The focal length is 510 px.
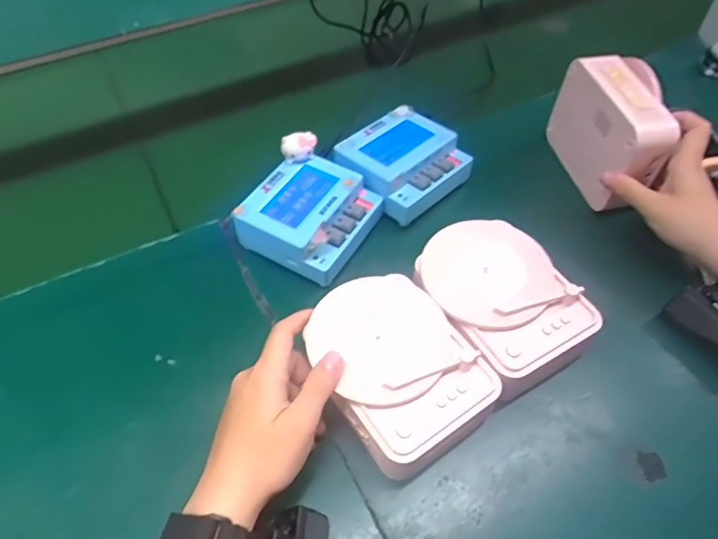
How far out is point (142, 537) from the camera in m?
0.341

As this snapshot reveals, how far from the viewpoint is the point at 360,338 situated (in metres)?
0.374

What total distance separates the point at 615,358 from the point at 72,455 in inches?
16.62

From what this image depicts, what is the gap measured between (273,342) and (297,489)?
0.338 feet

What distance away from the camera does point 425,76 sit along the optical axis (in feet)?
2.251

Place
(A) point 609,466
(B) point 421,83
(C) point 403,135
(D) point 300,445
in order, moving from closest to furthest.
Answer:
1. (D) point 300,445
2. (A) point 609,466
3. (C) point 403,135
4. (B) point 421,83

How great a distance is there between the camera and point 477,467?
1.189 feet

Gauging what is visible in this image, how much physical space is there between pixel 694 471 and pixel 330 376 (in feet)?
0.867

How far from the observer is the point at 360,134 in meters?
0.514

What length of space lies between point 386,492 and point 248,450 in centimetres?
10.5

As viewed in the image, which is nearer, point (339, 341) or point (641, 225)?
point (339, 341)

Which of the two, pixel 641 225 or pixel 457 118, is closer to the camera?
pixel 641 225

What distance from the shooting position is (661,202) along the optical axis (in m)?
0.432

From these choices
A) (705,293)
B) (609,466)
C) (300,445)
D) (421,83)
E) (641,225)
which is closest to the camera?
(300,445)

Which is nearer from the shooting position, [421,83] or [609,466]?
[609,466]

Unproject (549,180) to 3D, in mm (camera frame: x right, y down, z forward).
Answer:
(219, -103, 590)

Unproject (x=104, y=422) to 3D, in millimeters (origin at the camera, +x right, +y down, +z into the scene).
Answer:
(-190, 114, 385)

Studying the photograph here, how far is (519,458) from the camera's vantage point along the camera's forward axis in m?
0.367

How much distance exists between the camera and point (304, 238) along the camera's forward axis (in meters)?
0.430

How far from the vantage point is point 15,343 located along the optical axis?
1.362 ft

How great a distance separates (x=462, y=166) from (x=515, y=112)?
0.662 feet

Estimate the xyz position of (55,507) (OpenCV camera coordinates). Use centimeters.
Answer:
(-20.6, 16.1, 34.9)

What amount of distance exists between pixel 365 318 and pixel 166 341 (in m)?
0.170
